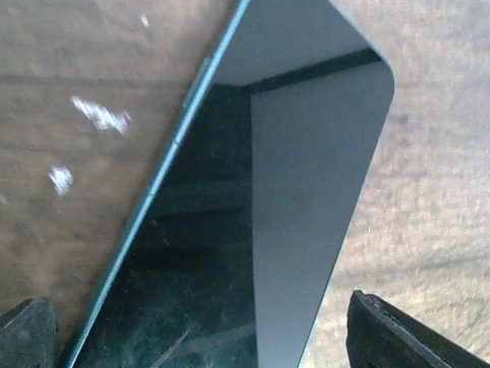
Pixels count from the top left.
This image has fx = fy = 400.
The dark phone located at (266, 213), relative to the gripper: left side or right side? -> right
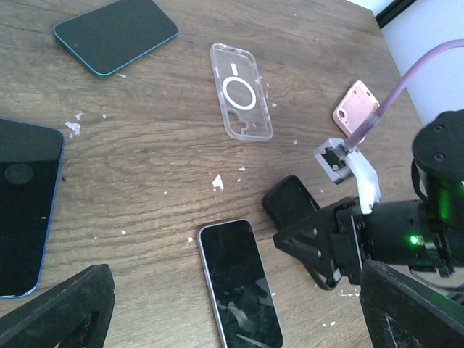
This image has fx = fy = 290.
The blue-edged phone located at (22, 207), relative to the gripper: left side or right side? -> left
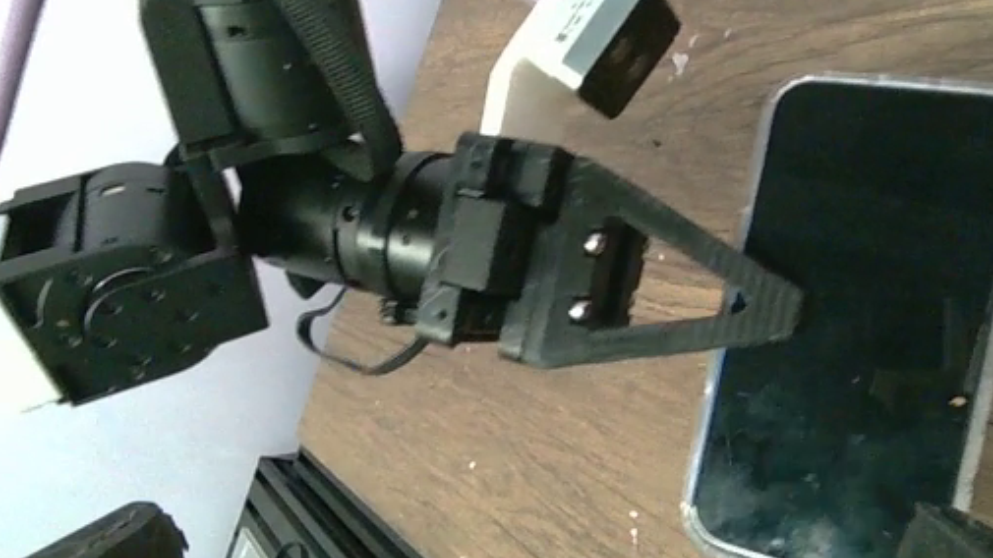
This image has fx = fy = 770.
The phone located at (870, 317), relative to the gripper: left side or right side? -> right
